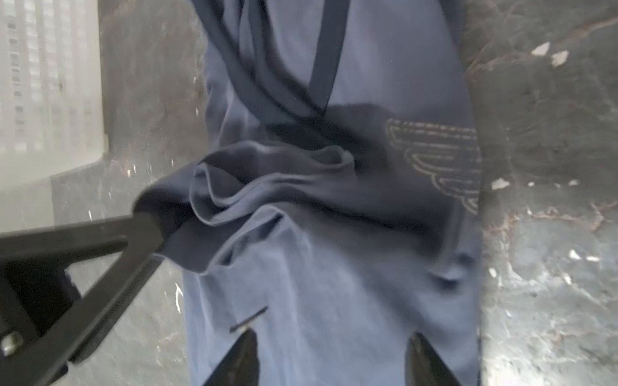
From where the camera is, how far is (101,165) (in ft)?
1.231

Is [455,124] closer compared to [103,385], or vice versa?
[455,124]

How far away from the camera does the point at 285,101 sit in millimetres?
176

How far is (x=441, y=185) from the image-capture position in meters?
0.133

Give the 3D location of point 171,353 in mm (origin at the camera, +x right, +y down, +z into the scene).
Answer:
(-133, 147, 326)

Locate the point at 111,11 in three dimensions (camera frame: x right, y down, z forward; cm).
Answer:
(-19.9, -17.5, 31.8)

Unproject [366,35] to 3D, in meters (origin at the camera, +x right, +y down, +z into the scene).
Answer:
(0.029, -0.074, 0.144)

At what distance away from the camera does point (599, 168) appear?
0.106m

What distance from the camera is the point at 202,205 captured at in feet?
0.536

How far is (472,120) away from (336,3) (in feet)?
0.291

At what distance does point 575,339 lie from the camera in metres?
0.119

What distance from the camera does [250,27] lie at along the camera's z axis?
0.187 m

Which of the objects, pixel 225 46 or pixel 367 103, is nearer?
pixel 367 103

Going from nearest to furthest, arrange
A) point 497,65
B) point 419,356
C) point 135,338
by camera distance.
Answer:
point 419,356 → point 497,65 → point 135,338

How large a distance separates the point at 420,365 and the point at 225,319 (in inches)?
6.16

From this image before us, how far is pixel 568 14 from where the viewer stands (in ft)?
0.341

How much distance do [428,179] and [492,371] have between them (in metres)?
0.089

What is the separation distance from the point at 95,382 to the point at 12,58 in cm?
40.4

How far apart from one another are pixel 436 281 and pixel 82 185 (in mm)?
445

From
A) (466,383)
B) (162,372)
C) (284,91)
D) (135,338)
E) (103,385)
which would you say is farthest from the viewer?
(103,385)

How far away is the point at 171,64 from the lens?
26.6 centimetres

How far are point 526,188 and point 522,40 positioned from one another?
58 millimetres

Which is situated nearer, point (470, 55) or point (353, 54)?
point (470, 55)
